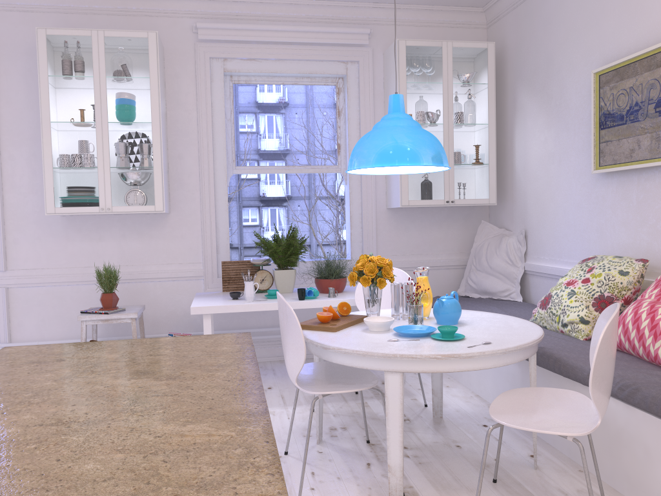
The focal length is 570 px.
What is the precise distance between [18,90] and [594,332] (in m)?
4.29

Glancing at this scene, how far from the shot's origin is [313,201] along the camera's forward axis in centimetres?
816

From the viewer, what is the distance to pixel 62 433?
0.88 meters

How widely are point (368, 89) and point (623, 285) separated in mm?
2663

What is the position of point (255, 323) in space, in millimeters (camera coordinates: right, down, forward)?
(-619, 625, 4755)

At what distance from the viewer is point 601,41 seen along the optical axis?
3.52 meters

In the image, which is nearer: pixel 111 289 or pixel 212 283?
pixel 111 289

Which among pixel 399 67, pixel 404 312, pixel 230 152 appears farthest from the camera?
pixel 230 152

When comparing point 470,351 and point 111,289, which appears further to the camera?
point 111,289

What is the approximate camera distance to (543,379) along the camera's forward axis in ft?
9.57

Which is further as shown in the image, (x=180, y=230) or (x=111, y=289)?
(x=180, y=230)

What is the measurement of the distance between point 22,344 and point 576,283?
395 cm

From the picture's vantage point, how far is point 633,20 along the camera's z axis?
10.6 feet

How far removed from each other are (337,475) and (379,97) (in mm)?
3251

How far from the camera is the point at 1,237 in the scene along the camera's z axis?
432 cm

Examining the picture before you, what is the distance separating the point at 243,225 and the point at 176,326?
3495mm

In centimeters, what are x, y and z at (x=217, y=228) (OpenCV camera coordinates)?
(-92, -16, 470)

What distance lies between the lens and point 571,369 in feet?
8.58

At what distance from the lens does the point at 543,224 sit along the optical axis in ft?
13.9

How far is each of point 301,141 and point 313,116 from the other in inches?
9.3

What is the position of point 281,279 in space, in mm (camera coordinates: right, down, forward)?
(-361, 229, 4185)

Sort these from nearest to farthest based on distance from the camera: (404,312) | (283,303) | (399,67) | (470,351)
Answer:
1. (470,351)
2. (283,303)
3. (404,312)
4. (399,67)

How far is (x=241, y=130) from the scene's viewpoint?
4.80 meters
